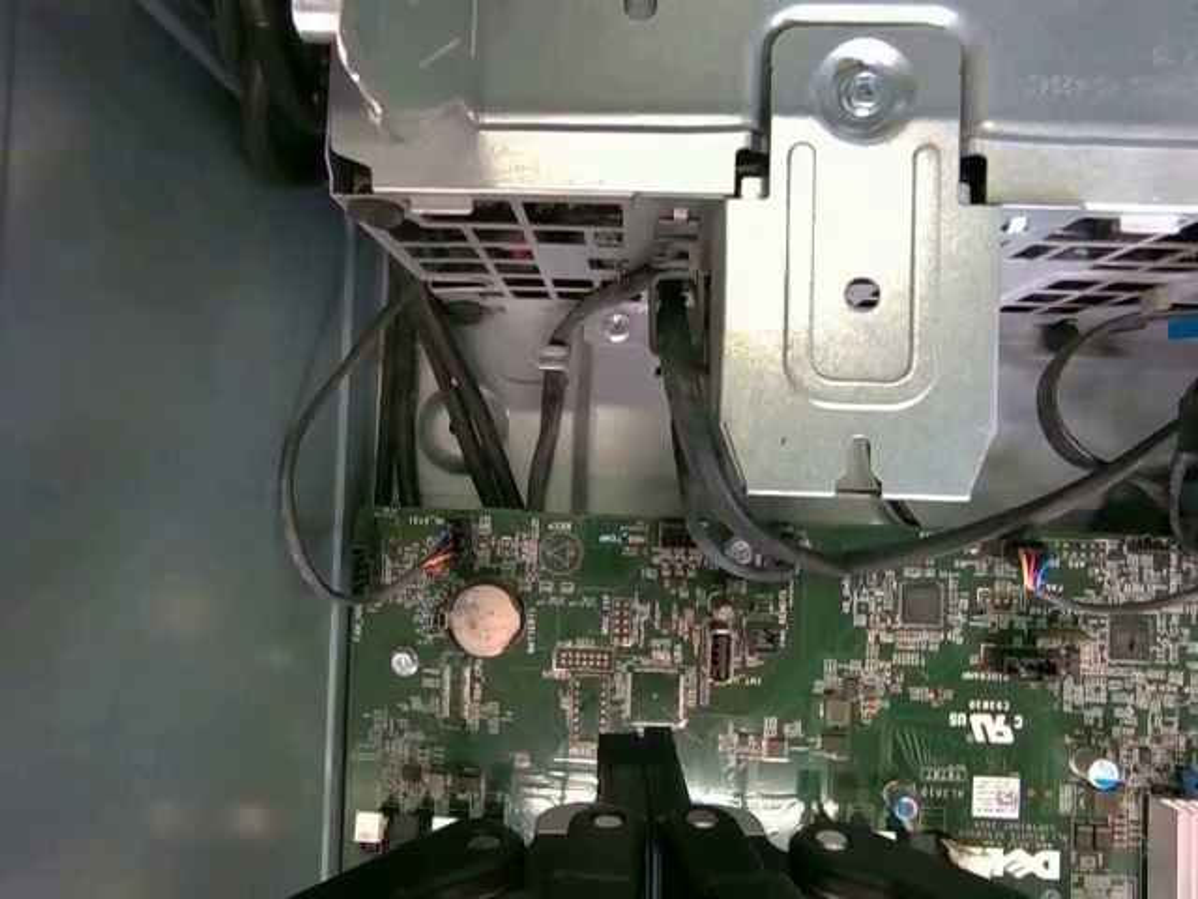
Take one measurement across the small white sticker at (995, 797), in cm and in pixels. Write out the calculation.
Physical size ≈ 1.3 cm
Edge pixels: (971, 796), (1018, 799)
Apparent size = √((1018 − 971)² + (799 − 796)²) = 47 px
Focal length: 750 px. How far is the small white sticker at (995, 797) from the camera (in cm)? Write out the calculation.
Distance from the camera = focal length × physical size ÷ apparent size = 750 × 1.3 ÷ 47 = 20.7 cm
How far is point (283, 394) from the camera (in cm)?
17.4
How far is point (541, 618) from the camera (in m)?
0.21
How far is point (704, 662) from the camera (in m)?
0.21
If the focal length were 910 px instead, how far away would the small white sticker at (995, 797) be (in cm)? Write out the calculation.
Distance from the camera = focal length × physical size ÷ apparent size = 910 × 1.3 ÷ 47 = 25.2 cm
